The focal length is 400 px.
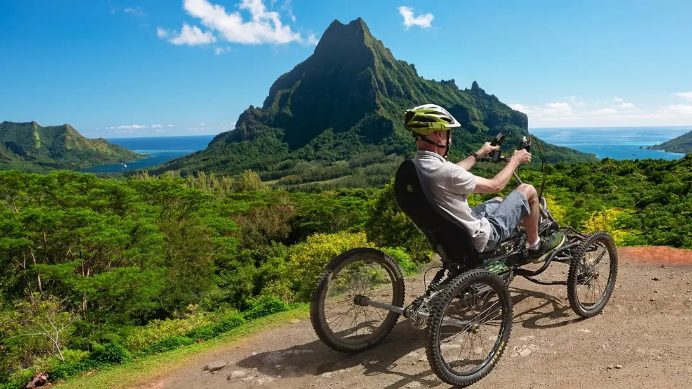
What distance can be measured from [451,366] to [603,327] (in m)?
2.17

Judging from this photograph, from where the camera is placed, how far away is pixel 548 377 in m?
3.62

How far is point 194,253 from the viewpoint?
29359mm

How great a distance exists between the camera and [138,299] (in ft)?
70.0

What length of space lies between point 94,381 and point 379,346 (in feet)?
10.6

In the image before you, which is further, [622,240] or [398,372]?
[622,240]

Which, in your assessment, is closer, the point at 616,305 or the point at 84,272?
the point at 616,305

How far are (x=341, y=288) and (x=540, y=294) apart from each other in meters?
3.20

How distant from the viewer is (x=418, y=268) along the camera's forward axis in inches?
352

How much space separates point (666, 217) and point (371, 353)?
23.8m

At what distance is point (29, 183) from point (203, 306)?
1101 cm

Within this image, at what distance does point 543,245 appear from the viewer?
4.52m

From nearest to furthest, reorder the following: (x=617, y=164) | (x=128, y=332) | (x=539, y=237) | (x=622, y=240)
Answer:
(x=539, y=237)
(x=622, y=240)
(x=128, y=332)
(x=617, y=164)

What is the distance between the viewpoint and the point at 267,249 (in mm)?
40781

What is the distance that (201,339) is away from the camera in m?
5.82

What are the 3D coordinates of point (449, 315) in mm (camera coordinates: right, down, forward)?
(961, 1123, 3713)

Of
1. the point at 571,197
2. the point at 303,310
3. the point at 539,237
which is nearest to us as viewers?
the point at 539,237

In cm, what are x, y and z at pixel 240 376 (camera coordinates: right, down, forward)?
(-106, 184, 404)

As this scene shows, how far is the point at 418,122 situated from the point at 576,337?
2986 millimetres

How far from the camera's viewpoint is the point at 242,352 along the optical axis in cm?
470

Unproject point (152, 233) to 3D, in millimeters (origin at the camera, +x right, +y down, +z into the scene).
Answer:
(-10773, 2194, 22344)

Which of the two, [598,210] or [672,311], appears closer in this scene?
[672,311]

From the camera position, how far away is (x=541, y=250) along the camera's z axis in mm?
4520
